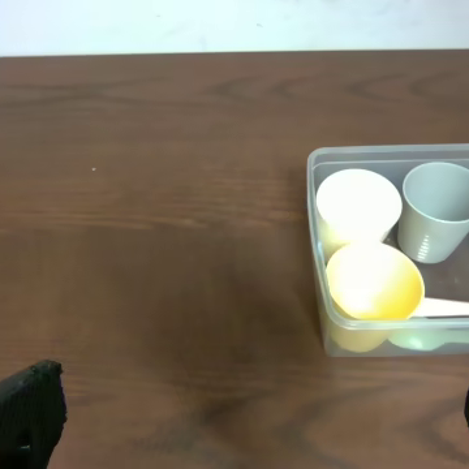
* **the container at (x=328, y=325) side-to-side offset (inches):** right: 2.1
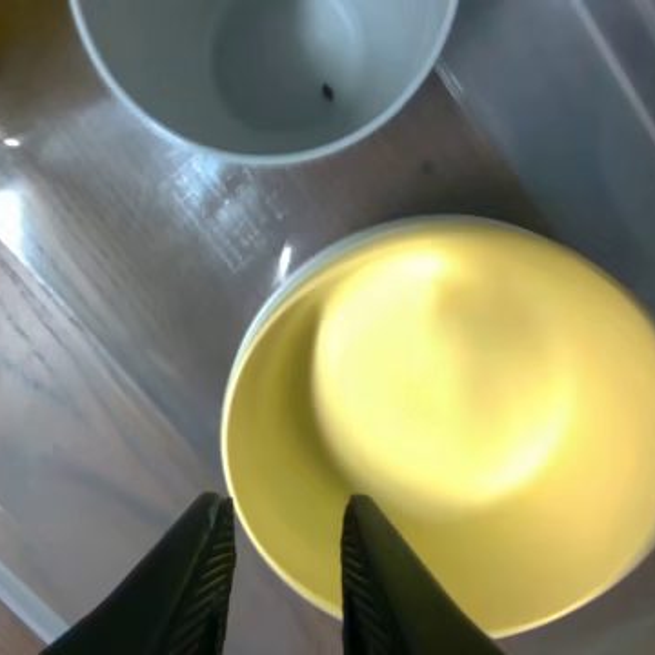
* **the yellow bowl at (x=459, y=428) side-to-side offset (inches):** right: 2.5
